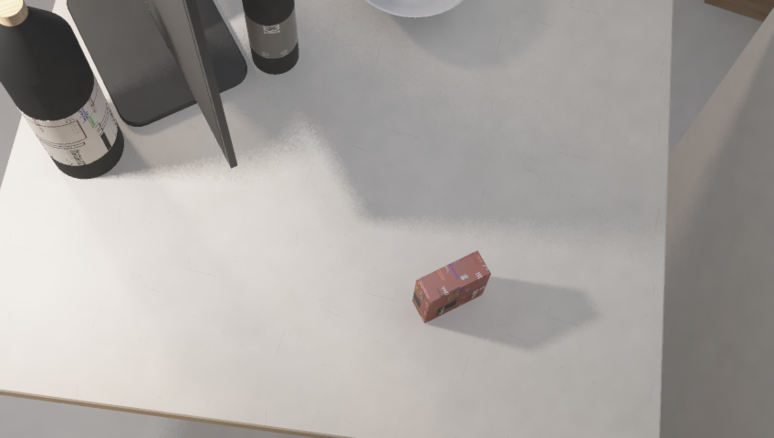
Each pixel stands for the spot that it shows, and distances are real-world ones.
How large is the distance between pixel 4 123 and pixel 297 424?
1208mm

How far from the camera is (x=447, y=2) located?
4.260 ft

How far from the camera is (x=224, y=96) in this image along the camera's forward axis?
1259 mm

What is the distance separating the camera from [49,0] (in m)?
2.135

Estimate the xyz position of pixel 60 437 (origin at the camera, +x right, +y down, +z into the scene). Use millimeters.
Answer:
(-585, 392, 1810)

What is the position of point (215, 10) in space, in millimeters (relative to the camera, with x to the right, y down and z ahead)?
(-219, -267, 1291)

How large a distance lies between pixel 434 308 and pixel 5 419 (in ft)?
3.446

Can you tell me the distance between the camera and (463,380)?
114.0 cm

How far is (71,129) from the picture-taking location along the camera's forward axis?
3.588 feet

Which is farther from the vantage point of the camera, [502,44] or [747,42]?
[747,42]

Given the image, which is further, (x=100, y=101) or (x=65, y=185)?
(x=65, y=185)

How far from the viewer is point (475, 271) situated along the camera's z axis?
1.101 m

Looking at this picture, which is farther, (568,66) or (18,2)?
(568,66)

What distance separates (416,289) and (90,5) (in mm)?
567

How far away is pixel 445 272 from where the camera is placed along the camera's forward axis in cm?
110.0

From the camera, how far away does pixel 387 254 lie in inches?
46.89

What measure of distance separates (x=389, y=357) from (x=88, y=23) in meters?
0.572

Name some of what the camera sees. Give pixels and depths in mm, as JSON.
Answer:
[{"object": "box", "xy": [451, 286], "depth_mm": 1094}]
